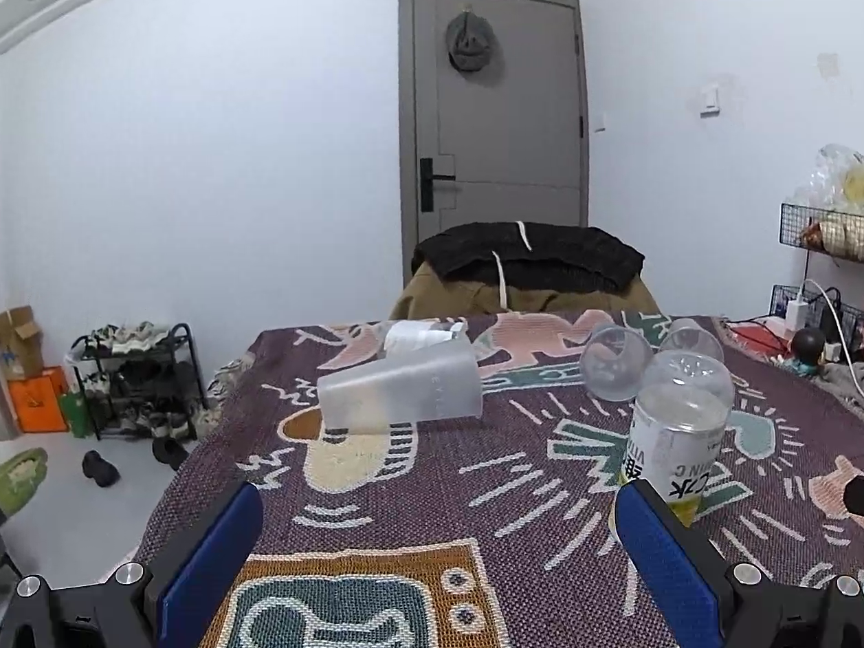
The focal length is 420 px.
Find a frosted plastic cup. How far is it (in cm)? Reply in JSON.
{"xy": [400, 388], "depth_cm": 39.7}
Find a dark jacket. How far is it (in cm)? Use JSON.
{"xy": [529, 270], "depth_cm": 85.6}
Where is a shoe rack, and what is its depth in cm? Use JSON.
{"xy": [137, 376], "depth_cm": 156.5}
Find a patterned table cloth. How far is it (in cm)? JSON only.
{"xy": [405, 527], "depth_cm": 28.5}
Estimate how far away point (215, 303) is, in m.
1.728
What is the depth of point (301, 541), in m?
0.267
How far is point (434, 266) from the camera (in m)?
0.833
